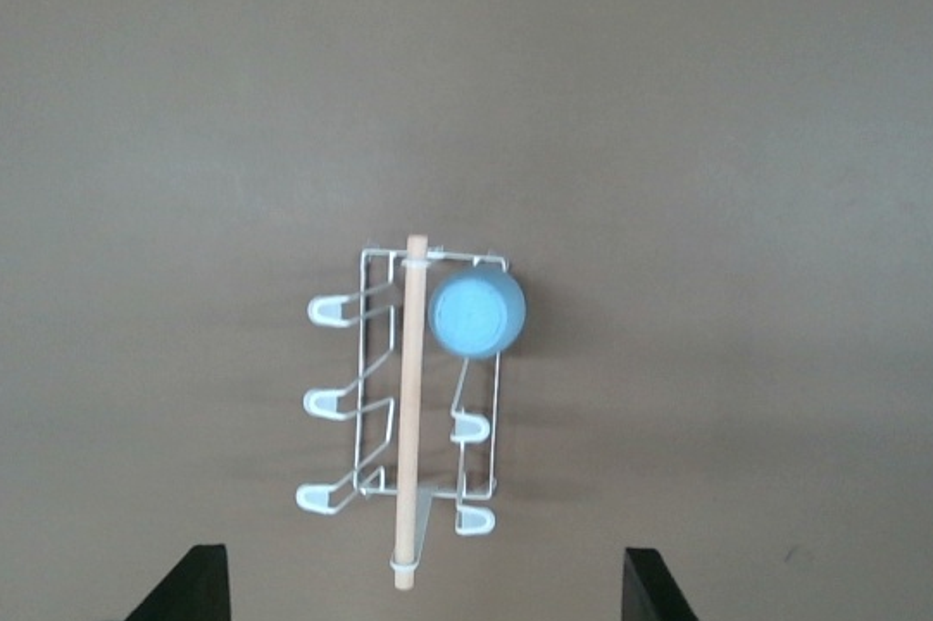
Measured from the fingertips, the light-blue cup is 31.2cm away.
